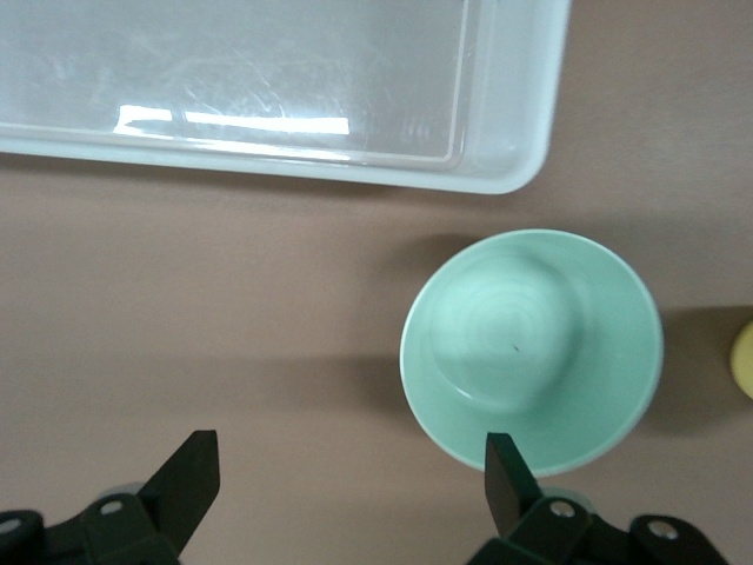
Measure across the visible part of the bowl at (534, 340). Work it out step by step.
Real size ≈ 12.0 cm
Edges: (403, 336), (660, 367)
Size in the image = √((660 - 403)² + (367 - 336)²) = 259 px
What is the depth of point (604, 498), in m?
0.274
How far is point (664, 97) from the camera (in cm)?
22.9
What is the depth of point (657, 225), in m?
0.242
